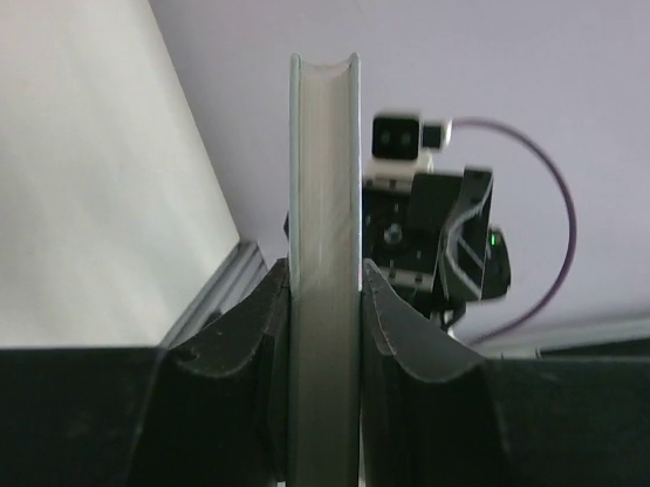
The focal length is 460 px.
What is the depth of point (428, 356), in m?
0.071
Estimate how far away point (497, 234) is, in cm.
40.8
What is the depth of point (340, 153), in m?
0.117
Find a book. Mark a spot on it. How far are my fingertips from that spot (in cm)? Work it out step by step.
Where the fingertips would meet: at (325, 269), depth ≈ 14.9 cm
Book: at (325, 91), depth ≈ 11.9 cm
Ahead = object depth - fingertip depth = 11.9 - 14.9 = -3.0 cm
Right of the fingertips ≈ 0.0 cm
Down from the fingertips ≈ -5.0 cm
Total distance = sqrt(ahead^2 + right^2 + down^2) = sqrt((-3.0)^2 + 0.0^2 + (-5.0)^2) = 5.8 cm
